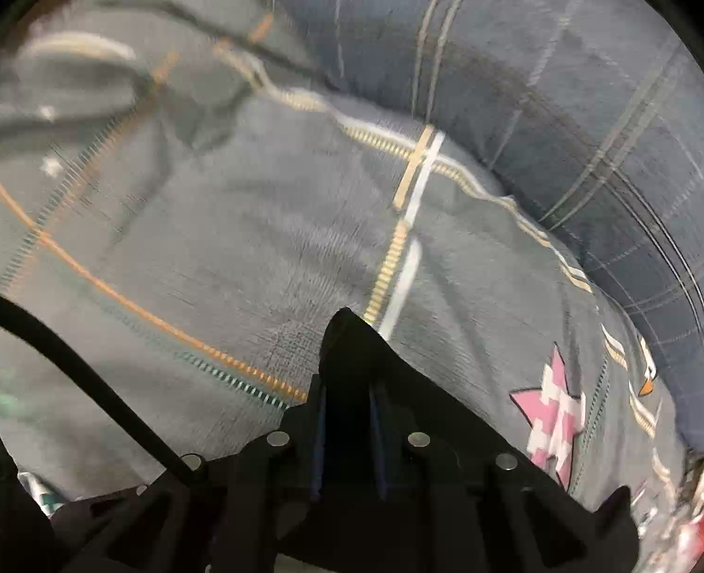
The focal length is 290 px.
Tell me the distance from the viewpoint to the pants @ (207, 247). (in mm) 157 mm
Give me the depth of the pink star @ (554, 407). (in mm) 146 mm
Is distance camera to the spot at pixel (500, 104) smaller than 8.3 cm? no
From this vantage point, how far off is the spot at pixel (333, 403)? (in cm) 10.7 cm
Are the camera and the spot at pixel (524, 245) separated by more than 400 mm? no
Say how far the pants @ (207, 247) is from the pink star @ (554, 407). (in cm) 24.5 cm
